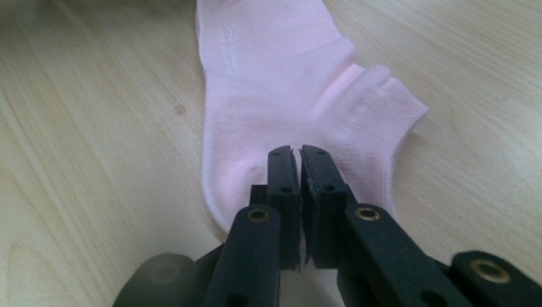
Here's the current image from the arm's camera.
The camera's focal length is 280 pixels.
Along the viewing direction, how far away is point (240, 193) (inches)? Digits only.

3.9

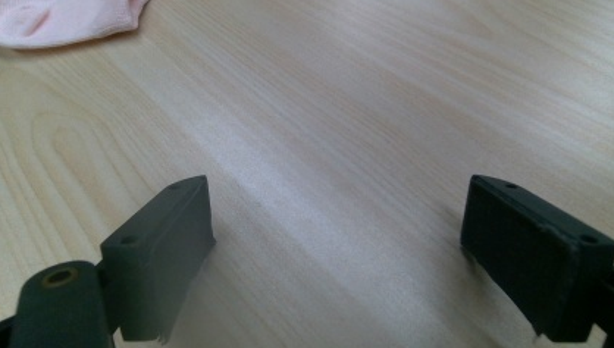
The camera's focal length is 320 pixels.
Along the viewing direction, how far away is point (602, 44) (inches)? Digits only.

5.7

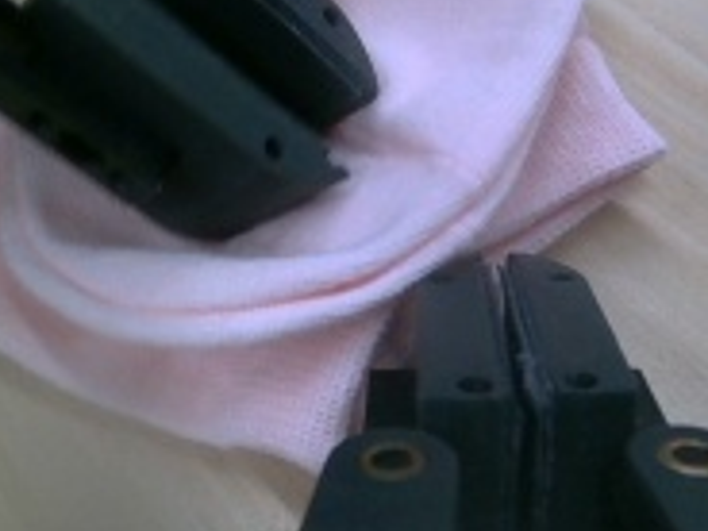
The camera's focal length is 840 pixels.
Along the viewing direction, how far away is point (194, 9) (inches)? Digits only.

3.9

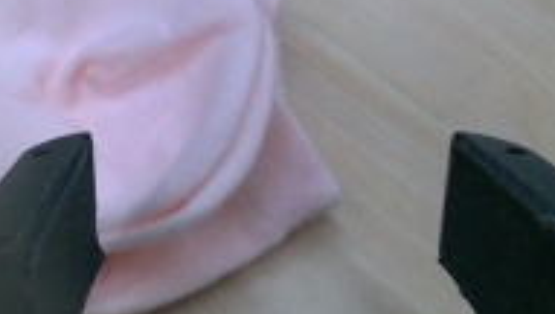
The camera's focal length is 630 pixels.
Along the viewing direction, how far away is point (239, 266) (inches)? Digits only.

5.1

